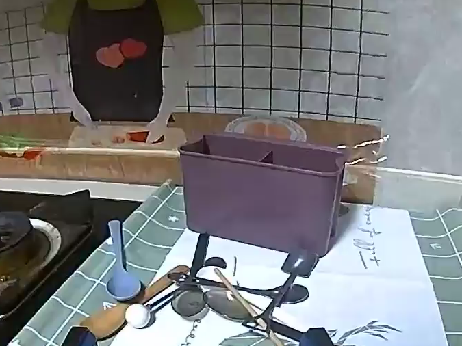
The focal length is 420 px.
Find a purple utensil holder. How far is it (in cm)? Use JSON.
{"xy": [265, 193], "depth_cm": 45.5}
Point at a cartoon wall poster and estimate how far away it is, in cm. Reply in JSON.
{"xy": [117, 14], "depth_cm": 56.6}
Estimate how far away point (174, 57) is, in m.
0.576
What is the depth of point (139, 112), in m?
0.631
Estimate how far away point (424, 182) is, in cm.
53.7
